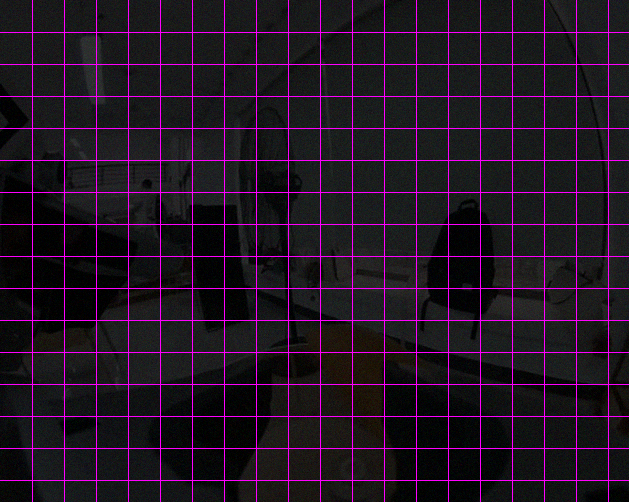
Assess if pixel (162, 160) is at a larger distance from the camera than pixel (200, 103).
yep
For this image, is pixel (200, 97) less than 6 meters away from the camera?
yep
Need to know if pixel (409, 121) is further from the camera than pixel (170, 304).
nope
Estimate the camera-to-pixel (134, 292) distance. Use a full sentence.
In camera coordinates, pixel (134, 292) has a depth of 2.39 meters.
